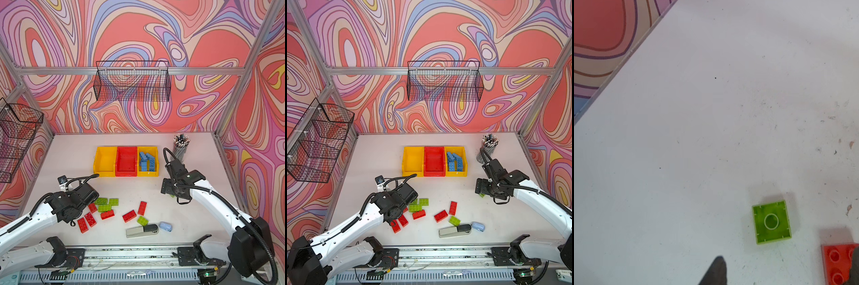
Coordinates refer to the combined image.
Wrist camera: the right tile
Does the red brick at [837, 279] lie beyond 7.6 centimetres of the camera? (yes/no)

yes

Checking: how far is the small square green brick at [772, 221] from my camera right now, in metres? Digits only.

0.202

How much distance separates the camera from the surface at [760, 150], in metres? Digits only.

0.248

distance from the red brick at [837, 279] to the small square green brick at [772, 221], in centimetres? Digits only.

6.9

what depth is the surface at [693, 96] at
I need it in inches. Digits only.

11.7

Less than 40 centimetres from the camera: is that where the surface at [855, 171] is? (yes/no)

yes

